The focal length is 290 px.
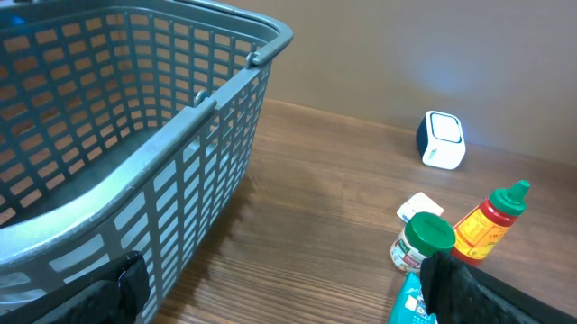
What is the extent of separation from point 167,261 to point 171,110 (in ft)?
1.077

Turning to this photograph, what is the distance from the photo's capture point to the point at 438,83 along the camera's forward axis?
727 millimetres

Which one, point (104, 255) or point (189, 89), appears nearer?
point (104, 255)

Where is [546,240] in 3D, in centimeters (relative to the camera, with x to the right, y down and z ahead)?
(50.4, 15.3, 56.7)

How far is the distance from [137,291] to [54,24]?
41.7cm

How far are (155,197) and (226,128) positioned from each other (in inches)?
5.07

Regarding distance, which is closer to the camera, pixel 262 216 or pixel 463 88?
pixel 262 216

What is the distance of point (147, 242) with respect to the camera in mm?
228

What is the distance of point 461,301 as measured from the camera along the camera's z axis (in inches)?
3.11

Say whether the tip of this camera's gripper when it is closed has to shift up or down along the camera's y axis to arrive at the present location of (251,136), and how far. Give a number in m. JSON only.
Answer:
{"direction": "up", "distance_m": 0.074}

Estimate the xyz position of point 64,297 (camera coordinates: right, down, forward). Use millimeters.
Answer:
(-50, 30, 64)

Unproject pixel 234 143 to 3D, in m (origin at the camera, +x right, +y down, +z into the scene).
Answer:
(-0.067, -0.024, 0.358)

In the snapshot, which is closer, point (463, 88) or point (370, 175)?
point (370, 175)

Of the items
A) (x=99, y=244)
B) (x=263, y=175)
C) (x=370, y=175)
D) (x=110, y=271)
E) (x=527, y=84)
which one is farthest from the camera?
(x=527, y=84)

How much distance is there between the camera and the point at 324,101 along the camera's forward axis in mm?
801

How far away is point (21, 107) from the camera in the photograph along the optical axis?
13.88 inches

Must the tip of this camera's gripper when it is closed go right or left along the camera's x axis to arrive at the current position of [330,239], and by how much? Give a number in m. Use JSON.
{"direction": "right", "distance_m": 0.068}

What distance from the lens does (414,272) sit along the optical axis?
0.436 meters

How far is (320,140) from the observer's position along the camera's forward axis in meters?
0.700

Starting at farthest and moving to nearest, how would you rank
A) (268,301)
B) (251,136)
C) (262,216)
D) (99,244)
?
(262,216) → (251,136) → (268,301) → (99,244)

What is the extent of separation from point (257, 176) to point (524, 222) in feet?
1.818

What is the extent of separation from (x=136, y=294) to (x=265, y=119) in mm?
657

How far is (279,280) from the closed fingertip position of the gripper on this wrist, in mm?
346

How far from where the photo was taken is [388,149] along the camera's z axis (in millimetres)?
718

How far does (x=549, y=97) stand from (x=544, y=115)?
0.052 m

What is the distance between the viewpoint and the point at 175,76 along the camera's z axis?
0.495m

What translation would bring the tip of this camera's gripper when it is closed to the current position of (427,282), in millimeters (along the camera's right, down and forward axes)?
(47, 6, 2)
